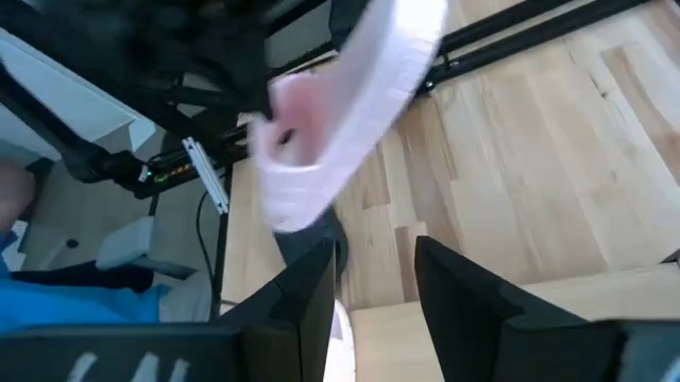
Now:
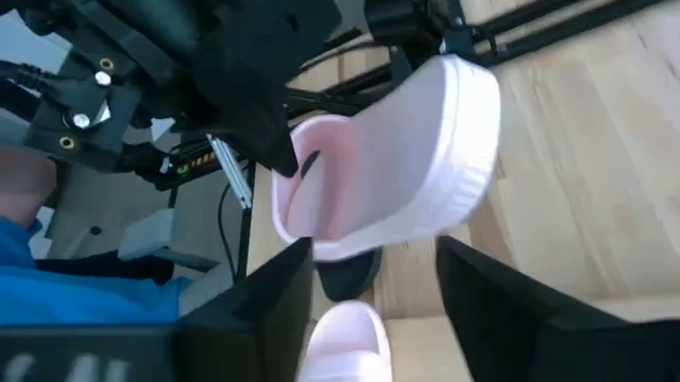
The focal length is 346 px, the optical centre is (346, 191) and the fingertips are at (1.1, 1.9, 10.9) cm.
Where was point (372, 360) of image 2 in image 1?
[337, 346]
